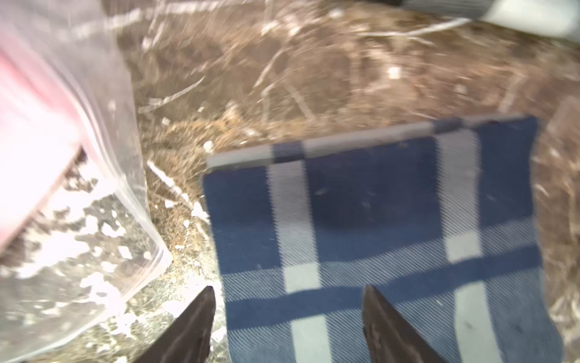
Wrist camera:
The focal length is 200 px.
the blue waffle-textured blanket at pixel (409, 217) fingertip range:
14.1 cm.
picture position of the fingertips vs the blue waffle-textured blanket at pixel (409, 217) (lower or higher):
Lower.
